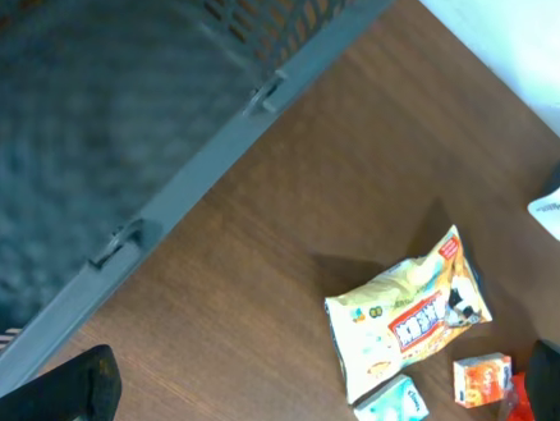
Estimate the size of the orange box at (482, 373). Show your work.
Physical span ≈ 5.9 cm
Edge pixels: (481, 355), (485, 403)
Span in pixels = √((485 − 481)² + (403 − 355)²) = 48 px
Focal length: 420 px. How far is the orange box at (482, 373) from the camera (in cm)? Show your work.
Distance = focal length × physical span ÷ span in pixels = 420 × 5.9 ÷ 48 = 51.6 cm
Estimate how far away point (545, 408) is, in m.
0.087
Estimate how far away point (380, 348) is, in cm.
46.2
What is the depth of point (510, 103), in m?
0.616
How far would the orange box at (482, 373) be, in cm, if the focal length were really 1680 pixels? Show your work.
Distance = focal length × physical span ÷ span in pixels = 1680 × 5.9 ÷ 48 = 206.5 cm
